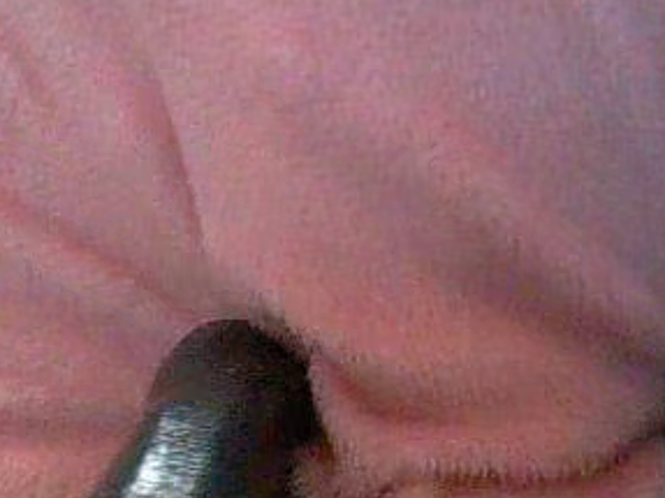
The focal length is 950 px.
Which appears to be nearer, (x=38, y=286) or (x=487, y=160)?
(x=487, y=160)

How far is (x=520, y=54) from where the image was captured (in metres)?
0.080

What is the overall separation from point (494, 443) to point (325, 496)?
0.056 feet

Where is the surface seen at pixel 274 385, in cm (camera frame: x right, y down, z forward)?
(-0.5, 1.3, 9.1)

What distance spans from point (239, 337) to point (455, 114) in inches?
1.25

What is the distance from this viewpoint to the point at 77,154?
0.106 metres

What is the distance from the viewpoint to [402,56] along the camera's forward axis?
0.271 ft

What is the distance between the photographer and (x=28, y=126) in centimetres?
10.9

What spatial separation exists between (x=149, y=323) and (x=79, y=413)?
0.013 meters

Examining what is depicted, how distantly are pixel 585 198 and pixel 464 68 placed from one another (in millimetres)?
15

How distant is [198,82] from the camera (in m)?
0.093

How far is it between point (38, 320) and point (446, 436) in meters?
0.050

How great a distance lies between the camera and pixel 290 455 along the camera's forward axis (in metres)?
0.089

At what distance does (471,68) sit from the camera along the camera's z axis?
8.1cm

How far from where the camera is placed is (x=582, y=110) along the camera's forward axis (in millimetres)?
80

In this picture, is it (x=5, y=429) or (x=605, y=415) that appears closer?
(x=605, y=415)

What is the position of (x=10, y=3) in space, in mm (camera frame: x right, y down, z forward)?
(-34, -26, 108)

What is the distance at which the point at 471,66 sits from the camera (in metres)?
0.081

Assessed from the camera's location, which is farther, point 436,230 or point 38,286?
point 38,286

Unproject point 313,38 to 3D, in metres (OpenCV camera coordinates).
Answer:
(-0.001, -0.018, 0.085)

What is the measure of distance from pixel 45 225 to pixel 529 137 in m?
0.057
